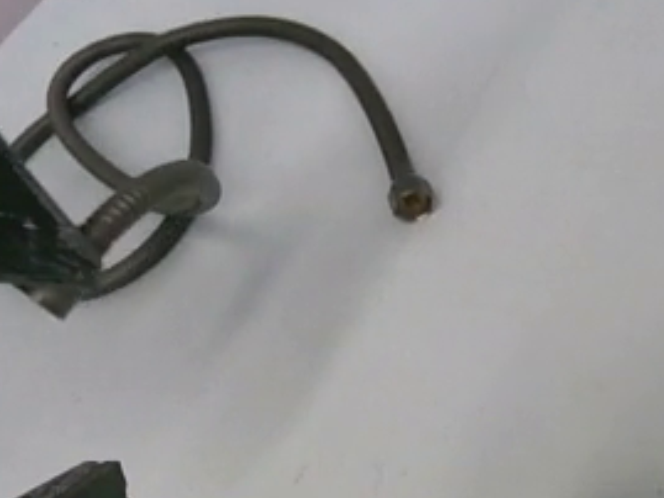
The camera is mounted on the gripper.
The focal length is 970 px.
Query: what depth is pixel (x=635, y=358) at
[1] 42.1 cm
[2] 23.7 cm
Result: 1
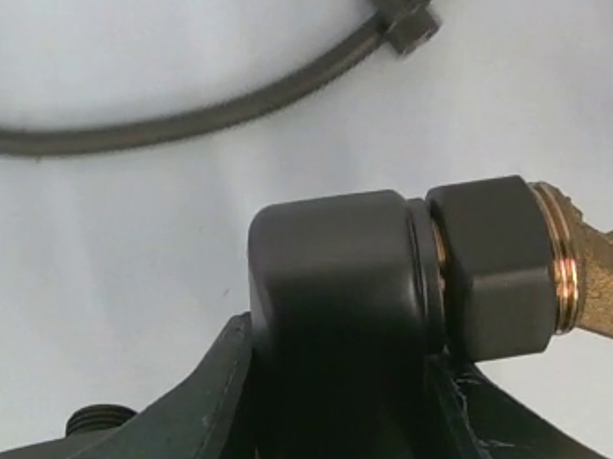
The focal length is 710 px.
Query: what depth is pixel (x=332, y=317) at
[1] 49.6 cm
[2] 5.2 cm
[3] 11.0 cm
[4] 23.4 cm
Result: 3
